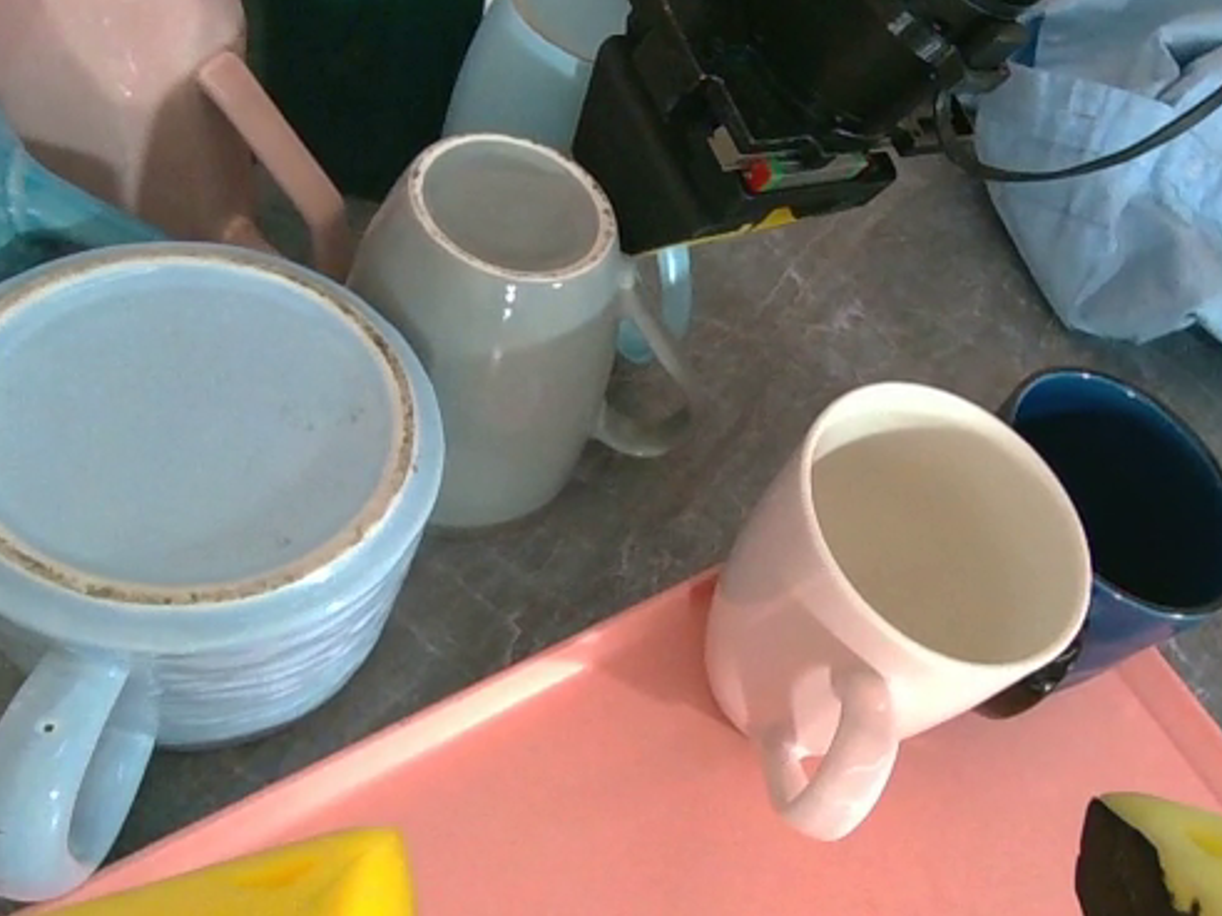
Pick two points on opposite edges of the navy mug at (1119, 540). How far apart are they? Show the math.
Real size ≈ 9.3 cm
Endpoints: (1111, 666), (1130, 388)
Apparent size = sqrt((1130 - 1111)^2 + (666 - 388)^2) = 279 px
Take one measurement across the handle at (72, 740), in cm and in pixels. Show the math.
Real size ≈ 4.8 cm
Endpoints: (3, 894), (111, 656)
Apparent size = sqrt((111 - 3)^2 + (894 - 656)^2) = 261 px
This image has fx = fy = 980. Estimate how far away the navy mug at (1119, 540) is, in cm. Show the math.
Distance = focal length * real size / apparent size = 980 * 9.3 / 279 = 32.7 cm
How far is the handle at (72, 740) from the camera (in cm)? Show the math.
Distance = focal length * real size / apparent size = 980 * 4.8 / 261 = 18.0 cm
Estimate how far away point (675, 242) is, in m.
0.262
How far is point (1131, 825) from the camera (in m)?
0.081
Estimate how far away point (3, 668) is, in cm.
23.9
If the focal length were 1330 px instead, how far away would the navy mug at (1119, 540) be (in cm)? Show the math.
Distance = focal length * real size / apparent size = 1330 * 9.3 / 279 = 44.3 cm
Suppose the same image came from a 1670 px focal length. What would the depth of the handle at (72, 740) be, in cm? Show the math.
Distance = focal length * real size / apparent size = 1670 * 4.8 / 261 = 30.7 cm
